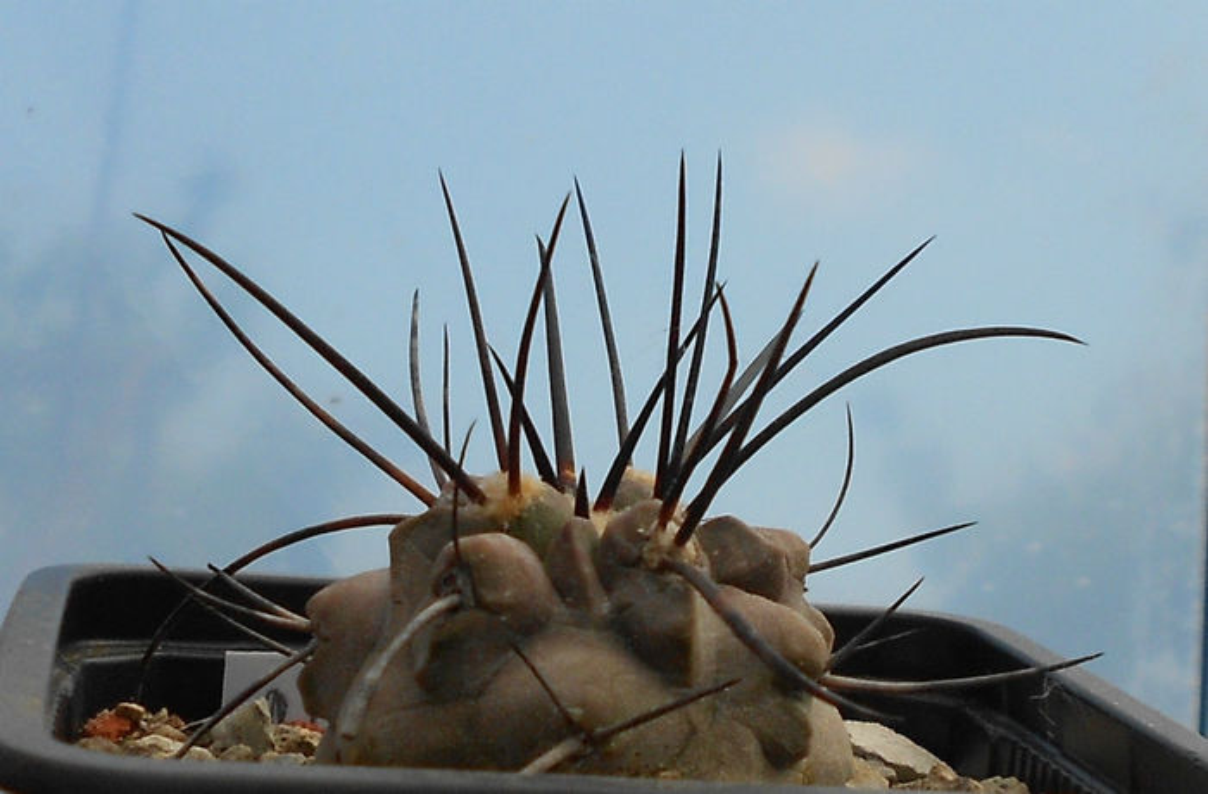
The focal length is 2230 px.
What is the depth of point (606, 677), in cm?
16.2
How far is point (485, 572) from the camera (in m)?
0.165
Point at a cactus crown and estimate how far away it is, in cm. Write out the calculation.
Position in the image: (580, 567)
Opposite edges: (152, 649), (967, 525)
Size in the image = sqrt((967 - 152)**2 + (649 - 525)**2) = 824 px
Real size ~ 6.2 cm
Depth = focal length * real size / size in the image = 2230 * 6.2 / 824 = 16.8 cm
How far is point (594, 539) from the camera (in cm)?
17.1
